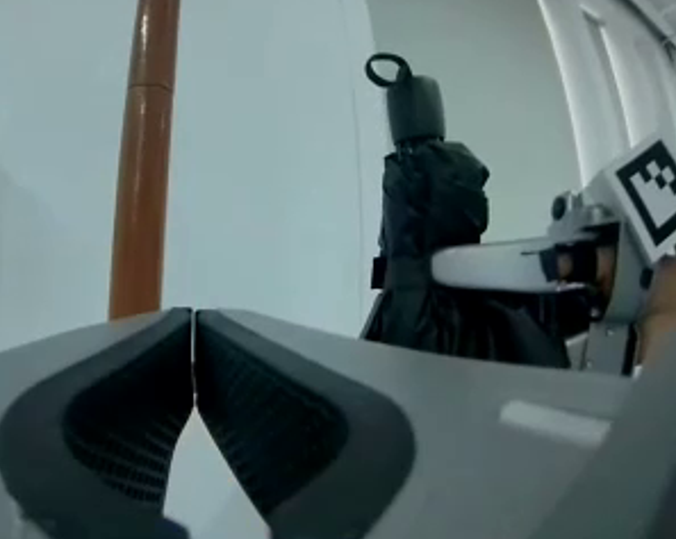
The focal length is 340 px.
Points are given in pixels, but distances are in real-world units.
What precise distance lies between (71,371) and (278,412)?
45 millimetres

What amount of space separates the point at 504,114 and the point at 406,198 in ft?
5.049

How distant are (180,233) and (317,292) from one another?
349mm

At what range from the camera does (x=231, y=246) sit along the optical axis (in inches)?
28.97

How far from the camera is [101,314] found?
61.0 cm

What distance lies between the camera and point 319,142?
83.2 cm

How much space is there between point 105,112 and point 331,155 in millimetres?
557

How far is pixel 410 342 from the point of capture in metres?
0.234

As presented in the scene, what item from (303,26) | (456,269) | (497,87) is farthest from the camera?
(497,87)

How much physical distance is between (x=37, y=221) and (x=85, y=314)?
0.221 meters

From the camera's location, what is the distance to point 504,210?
144.3 centimetres

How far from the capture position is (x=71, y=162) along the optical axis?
21.08 inches

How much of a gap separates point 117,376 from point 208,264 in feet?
2.248

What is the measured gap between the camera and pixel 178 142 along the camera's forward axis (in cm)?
64.9

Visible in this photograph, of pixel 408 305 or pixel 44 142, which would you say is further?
pixel 44 142

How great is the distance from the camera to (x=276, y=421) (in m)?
0.083

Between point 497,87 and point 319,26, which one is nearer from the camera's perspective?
point 319,26

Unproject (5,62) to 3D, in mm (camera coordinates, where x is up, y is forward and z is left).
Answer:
(414, 410, 702)

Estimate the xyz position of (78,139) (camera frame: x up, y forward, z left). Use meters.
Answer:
(0.243, 0.535, 0.524)

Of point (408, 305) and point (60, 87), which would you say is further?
point (60, 87)

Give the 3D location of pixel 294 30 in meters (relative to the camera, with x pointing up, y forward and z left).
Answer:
(0.623, 0.779, 0.072)

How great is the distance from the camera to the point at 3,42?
395 millimetres

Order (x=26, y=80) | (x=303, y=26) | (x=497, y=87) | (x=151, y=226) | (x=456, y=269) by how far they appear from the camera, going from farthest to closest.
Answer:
1. (x=497, y=87)
2. (x=303, y=26)
3. (x=26, y=80)
4. (x=456, y=269)
5. (x=151, y=226)
